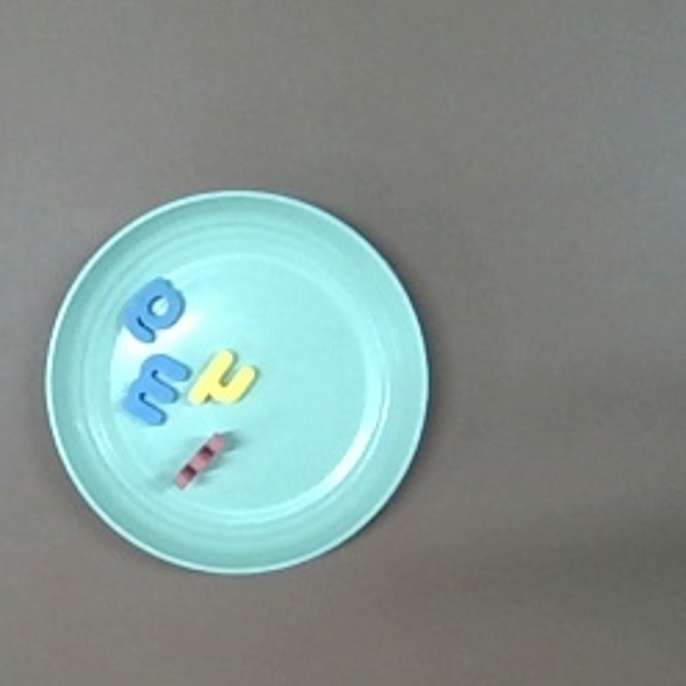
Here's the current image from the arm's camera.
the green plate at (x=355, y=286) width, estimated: 20.0 cm
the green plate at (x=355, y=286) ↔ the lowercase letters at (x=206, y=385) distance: 9.4 cm
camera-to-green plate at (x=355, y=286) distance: 55.8 cm
